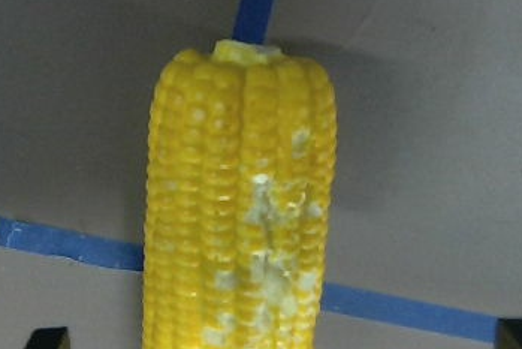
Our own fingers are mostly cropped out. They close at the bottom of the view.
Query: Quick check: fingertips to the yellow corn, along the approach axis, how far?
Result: Approx. 1.8 centimetres.
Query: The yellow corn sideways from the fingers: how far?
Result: Left 0.7 centimetres.
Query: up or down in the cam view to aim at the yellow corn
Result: Up.
